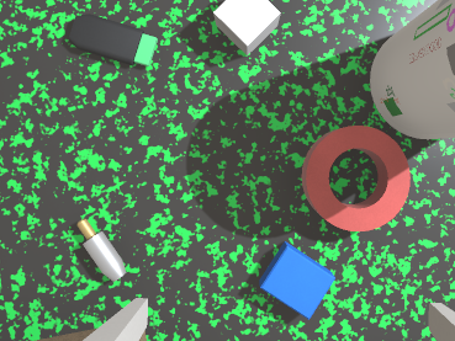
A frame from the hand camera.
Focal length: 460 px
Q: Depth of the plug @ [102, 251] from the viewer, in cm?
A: 25.4
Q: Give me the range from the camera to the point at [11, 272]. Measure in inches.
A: 10.5
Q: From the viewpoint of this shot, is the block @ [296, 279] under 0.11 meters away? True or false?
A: False.
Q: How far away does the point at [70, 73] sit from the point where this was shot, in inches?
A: 10.3
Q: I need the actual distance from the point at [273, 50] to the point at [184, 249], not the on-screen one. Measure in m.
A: 0.123
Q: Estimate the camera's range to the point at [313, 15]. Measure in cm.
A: 25.5
